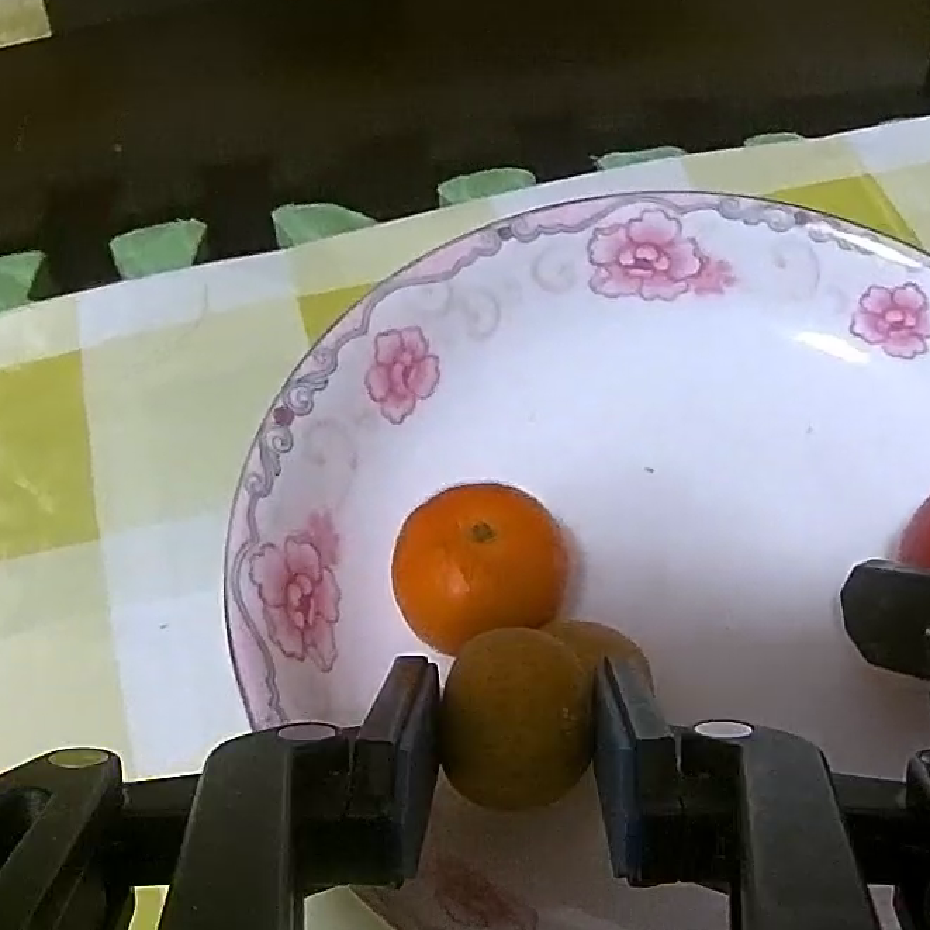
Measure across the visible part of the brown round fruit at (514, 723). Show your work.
True span ≈ 2.6 cm
Edge pixels: (514, 628), (514, 809)
Apparent span = 809 - 628 = 181 px
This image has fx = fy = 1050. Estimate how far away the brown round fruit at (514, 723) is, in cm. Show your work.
Distance = focal length * true span / apparent span = 1050 * 2.6 / 181 = 15.1 cm
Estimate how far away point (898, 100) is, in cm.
31.7
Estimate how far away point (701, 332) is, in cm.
24.3
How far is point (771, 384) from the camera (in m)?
0.24
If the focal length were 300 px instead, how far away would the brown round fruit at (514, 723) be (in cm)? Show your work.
Distance = focal length * true span / apparent span = 300 * 2.6 / 181 = 4.3 cm
